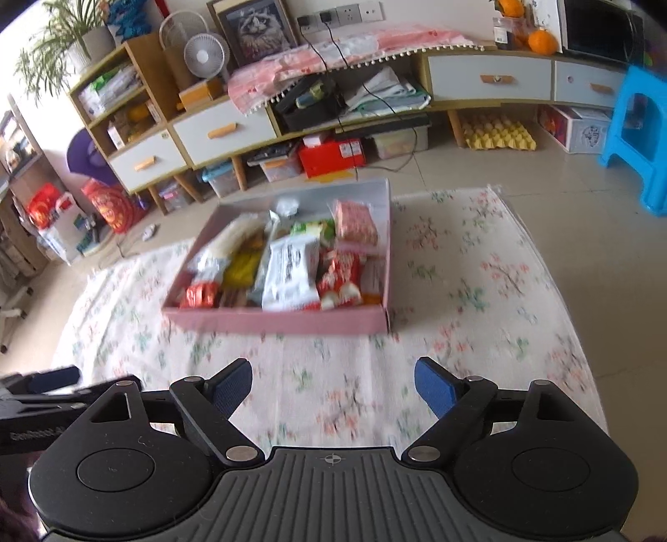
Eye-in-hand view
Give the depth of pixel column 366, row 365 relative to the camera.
10.7 inches
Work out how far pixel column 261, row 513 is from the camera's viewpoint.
1.6 inches
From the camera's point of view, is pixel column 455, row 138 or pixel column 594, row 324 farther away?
Pixel column 455, row 138
